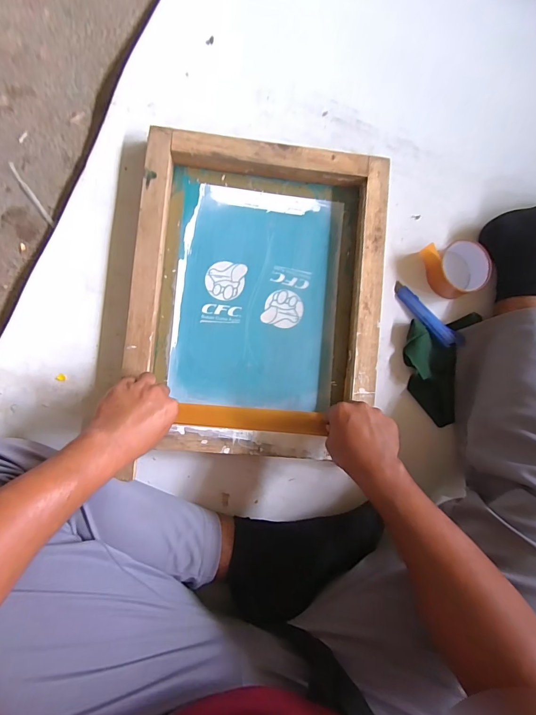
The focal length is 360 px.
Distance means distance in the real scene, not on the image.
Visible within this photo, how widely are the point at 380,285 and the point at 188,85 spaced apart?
44.5cm

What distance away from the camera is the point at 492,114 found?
64.5cm

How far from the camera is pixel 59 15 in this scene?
0.585 m

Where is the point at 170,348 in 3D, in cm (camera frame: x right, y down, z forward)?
(-15.4, -1.5, 57.5)

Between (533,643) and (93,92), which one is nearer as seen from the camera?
(533,643)

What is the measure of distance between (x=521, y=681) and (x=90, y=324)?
0.638m

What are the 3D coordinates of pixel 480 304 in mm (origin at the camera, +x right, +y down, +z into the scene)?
(343, -85, 587)

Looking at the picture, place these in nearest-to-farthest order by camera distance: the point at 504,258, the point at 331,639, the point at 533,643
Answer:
the point at 533,643, the point at 331,639, the point at 504,258

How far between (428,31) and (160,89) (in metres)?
0.520

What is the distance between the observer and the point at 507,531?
0.423m

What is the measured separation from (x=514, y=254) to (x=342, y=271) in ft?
0.897

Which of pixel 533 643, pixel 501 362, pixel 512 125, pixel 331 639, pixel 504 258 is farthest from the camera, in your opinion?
pixel 512 125

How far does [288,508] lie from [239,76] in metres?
0.702

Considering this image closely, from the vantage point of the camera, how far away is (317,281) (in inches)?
23.29

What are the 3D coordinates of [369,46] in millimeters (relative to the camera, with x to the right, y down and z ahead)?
(179, -551, 646)

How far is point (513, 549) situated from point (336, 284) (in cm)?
41.8

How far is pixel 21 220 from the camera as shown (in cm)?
57.3

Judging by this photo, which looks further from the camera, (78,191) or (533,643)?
(78,191)

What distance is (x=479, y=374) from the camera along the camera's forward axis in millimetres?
556

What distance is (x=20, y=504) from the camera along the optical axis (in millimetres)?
331

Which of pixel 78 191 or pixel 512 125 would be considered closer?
pixel 78 191

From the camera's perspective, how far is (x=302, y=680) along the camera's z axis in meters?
0.397

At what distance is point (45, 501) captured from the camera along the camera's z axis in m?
0.343
